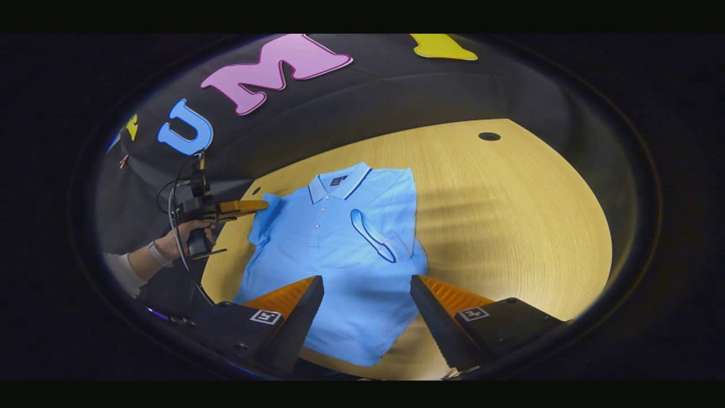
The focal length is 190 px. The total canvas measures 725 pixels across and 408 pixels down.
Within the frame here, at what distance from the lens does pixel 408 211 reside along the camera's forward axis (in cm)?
28.7

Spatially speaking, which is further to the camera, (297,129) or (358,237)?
(297,129)

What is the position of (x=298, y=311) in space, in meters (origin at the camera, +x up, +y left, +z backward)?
(-0.070, 0.039, -0.086)

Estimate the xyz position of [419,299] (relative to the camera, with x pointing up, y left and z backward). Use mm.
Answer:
(-80, -44, -119)

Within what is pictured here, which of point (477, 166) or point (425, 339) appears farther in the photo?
point (477, 166)

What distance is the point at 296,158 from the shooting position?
649 mm

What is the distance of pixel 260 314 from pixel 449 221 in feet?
0.887

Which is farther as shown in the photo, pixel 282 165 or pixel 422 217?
pixel 282 165

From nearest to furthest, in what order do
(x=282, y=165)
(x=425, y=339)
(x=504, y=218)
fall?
(x=425, y=339) → (x=504, y=218) → (x=282, y=165)

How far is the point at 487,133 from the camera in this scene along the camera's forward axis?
0.354 m

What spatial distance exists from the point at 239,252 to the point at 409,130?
2.307 ft

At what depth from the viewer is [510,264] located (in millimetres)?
171

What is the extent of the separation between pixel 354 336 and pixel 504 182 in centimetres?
38.1

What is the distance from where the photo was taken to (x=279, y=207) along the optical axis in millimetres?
477

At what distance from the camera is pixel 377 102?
425 mm

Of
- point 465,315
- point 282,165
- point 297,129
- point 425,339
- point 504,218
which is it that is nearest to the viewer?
point 465,315

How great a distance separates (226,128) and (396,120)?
572 mm

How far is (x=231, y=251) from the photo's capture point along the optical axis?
50.0 cm

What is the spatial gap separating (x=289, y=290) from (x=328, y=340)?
184 mm

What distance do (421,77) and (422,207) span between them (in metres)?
0.388

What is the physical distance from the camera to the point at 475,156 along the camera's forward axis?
12.68 inches

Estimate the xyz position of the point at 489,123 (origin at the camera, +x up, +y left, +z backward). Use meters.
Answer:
(0.283, -0.371, -0.380)

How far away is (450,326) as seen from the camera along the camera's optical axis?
0.213 feet
